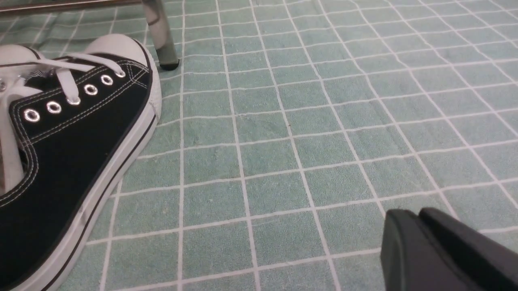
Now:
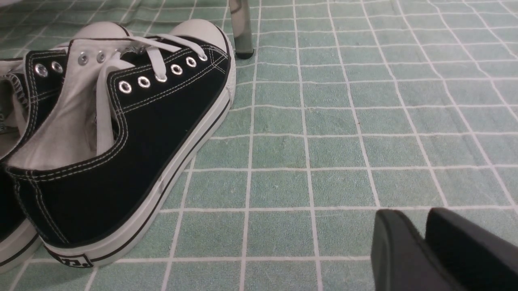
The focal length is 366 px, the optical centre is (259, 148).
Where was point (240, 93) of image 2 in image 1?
[167, 107]
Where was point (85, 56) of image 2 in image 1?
out of view
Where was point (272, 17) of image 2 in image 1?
[197, 25]
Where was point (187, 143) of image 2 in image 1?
[110, 166]
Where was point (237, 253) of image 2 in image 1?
[173, 277]
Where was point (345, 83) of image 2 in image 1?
[273, 86]
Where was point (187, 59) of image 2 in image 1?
[103, 77]
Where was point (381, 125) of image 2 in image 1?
[310, 125]
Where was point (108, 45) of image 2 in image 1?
[8, 71]
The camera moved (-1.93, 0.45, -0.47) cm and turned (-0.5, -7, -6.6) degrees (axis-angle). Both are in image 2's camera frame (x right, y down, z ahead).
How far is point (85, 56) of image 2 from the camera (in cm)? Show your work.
In image 1: out of view, so can't triangulate
Depth by eye: about 25.3 cm
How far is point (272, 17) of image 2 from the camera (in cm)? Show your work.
In image 1: (197, 25)
Lens distortion: small
Corrected for the turn = (197, 25) rotated by (0.5, 7, 6.6) degrees = (257, 19)
Shift in x = 257 - 272 = -15 px
Pixels from centre = 257 - 259 = -2 px
Depth = (focal length * move right - pixels from centre * move ahead) / shift = (366 * (-1.93) - (-2) * (-0.47)) / (-15) = (-706.38 - 0.94) / (-15) = -707.32 / (-15) = 47.2 cm
